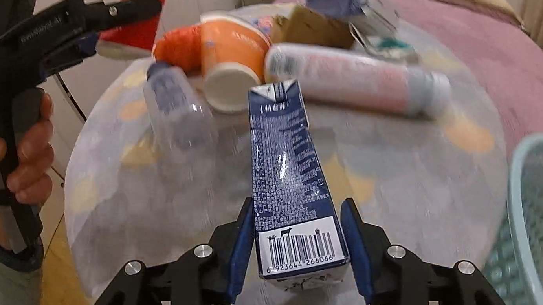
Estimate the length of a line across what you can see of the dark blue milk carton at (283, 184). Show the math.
Real size ≈ 3.4 cm
Edge pixels: (252, 190), (325, 178)
Size in the image = √((325 - 252)² + (190 - 178)²) = 74 px
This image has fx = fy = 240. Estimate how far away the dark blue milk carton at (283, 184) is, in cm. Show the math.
Depth = focal length · real size / size in the image = 240 · 3.4 / 74 = 11.0 cm
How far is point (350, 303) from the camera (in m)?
0.12
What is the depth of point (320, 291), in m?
0.13
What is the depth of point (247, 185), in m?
0.18
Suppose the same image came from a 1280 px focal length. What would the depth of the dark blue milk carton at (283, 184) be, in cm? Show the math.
Depth = focal length · real size / size in the image = 1280 · 3.4 / 74 = 58.8 cm
